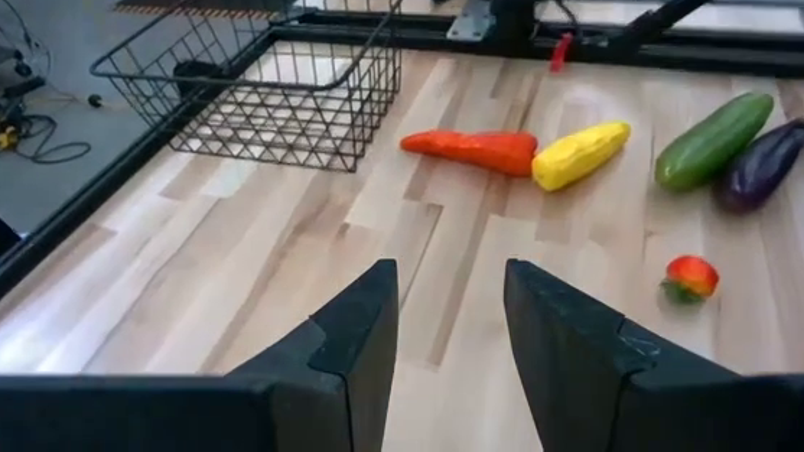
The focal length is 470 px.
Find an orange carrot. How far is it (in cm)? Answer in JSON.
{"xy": [500, 150], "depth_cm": 45.2}
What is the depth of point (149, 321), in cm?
39.0
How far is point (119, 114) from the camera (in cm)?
227.6
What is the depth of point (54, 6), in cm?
341.0
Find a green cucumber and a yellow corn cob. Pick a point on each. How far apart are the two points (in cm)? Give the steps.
Green cucumber: pixel (696, 156), depth: about 40.9 cm
Yellow corn cob: pixel (580, 150), depth: about 43.0 cm
Gap in the image plane: about 9.5 cm
Depth gap = 43.0 - 40.9 = 2.1 cm
Straight-line distance = sqrt(gap in the image plane^2 + depth gap^2) = sqrt(9.5^2 + 2.1^2) = 9.7 cm
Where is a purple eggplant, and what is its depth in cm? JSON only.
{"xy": [746, 184], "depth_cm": 38.5}
